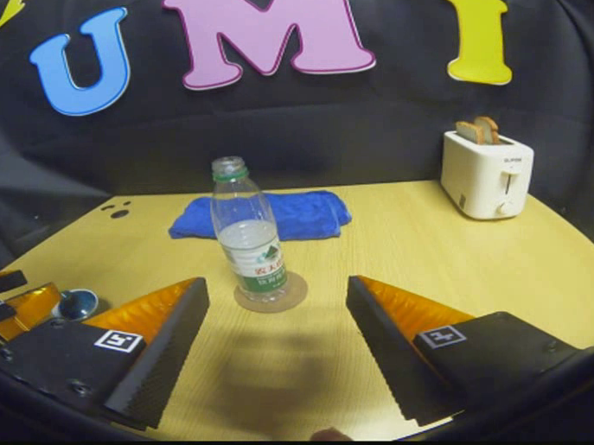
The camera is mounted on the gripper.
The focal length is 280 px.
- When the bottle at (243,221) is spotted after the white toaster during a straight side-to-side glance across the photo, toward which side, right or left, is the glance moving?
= left
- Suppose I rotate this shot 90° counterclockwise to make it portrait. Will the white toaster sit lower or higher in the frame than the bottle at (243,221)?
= higher
